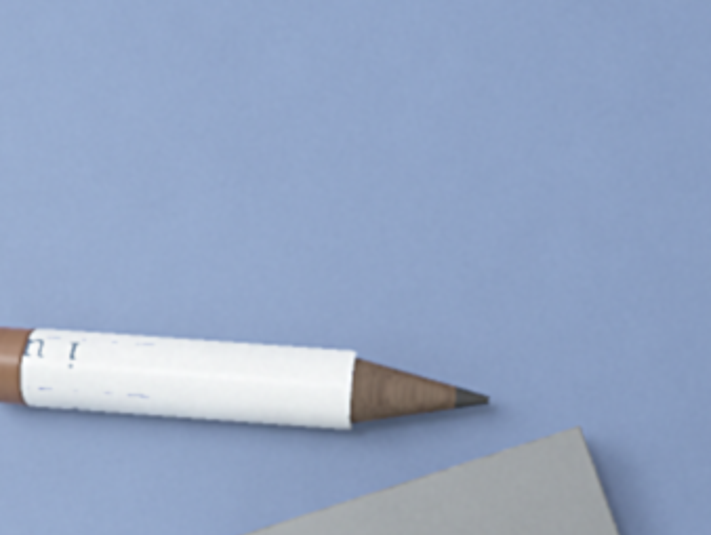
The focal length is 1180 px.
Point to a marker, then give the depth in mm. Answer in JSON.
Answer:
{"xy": [200, 380], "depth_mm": 283}

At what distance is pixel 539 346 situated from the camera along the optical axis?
0.298 meters

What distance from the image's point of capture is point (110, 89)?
1.067ft

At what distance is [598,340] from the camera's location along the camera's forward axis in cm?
29.8

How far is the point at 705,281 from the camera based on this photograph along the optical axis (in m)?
0.300
